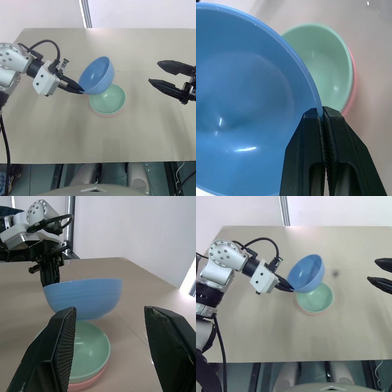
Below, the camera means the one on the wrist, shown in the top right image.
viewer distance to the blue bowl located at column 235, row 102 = 145 millimetres
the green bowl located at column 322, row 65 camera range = 226 millimetres
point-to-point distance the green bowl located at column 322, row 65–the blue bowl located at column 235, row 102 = 132 millimetres
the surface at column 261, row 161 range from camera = 144 millimetres
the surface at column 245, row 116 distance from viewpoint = 149 millimetres
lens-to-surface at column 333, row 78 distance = 214 millimetres
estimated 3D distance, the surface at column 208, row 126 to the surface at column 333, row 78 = 156 millimetres
